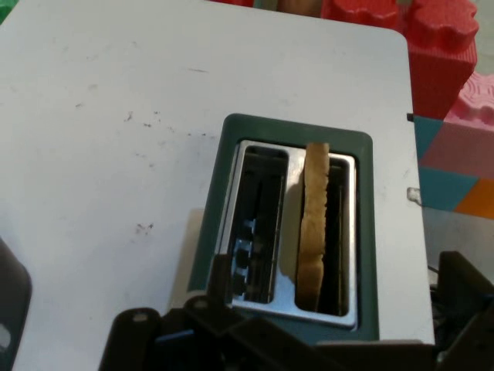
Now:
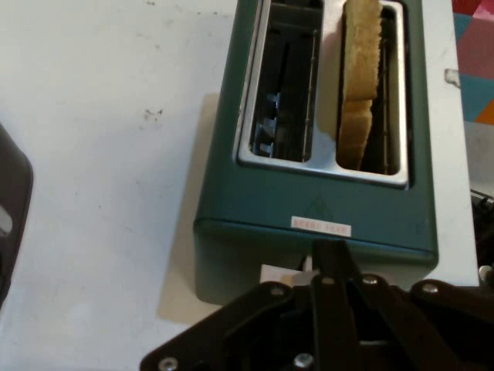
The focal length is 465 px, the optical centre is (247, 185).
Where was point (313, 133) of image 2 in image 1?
[276, 277]
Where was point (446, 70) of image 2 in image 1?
[409, 189]
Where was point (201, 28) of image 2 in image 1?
[191, 148]
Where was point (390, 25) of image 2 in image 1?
[344, 175]
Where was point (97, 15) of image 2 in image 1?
[99, 136]
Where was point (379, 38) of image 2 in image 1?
[325, 208]
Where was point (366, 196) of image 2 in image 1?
[318, 338]
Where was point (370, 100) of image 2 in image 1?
[320, 254]
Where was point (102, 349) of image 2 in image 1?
out of view
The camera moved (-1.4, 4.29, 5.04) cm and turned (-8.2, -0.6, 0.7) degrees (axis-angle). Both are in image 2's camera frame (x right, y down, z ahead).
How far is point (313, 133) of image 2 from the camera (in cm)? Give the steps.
In image 1: (276, 277)
Lens distortion: small
With the camera's turn undone = (276, 277) rotated by (8.2, 0.6, -0.7) degrees = (281, 209)
Disparity in y = 209 − 133 = 76 px
Pixels from centre = 209 − 185 = 24 px
Depth = (focal length × move down − pixels from centre × move ahead) ÷ disparity = (465 × 4.29 − 24 × 5.04) ÷ 76 = (1994.85 − 120.96) ÷ 76 = 1873.89 ÷ 76 = 24.7 cm
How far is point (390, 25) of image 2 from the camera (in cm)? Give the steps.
In image 1: (344, 175)
Lens distortion: small
With the camera's turn undone = (344, 175) rotated by (8.2, 0.6, -0.7) degrees = (350, 106)
Disparity in y = 106 − 25 = 81 px
Pixels from centre = 106 − 185 = -79 px
Depth = (focal length × move down − pixels from centre × move ahead) ÷ disparity = (465 × 4.29 − (-79) × 5.04) ÷ 81 = (1994.85 − (-398.16)) ÷ 81 = 2393.01 ÷ 81 = 29.5 cm
